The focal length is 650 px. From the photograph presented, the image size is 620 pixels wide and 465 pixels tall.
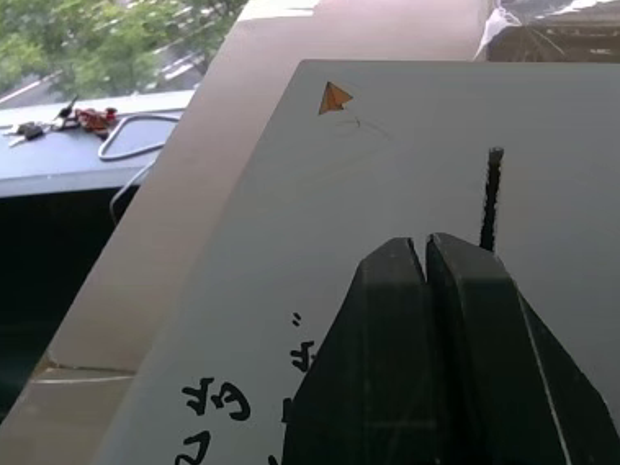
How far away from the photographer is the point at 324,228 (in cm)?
13.0

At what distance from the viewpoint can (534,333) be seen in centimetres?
7.0

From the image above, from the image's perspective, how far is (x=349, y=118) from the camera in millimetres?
154

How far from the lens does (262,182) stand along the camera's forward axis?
144mm

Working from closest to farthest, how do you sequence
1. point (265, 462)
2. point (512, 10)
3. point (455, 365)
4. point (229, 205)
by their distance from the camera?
point (455, 365) < point (265, 462) < point (229, 205) < point (512, 10)

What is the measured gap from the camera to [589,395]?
0.211ft

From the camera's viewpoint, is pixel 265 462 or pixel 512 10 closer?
pixel 265 462

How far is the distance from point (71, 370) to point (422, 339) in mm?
199

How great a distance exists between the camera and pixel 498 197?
0.423 feet

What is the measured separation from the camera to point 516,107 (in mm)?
149

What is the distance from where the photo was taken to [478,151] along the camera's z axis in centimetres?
14.0

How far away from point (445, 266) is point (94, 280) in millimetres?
221

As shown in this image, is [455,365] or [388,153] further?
[388,153]

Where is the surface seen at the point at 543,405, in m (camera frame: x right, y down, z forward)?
(0.023, 0.017, 0.061)

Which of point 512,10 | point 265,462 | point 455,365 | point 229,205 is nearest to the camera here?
point 455,365

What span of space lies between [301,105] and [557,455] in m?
0.118

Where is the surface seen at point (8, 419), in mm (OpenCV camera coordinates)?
(-103, 64, 227)

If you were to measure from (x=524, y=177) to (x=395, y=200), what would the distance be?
1.09 inches

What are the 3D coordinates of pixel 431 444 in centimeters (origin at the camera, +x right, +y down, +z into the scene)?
(1.1, 1.9, 5.7)

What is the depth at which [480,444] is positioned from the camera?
0.057 m

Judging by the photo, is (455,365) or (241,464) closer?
(455,365)

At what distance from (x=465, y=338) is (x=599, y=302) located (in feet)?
0.182

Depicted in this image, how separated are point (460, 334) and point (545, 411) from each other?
0.47 inches
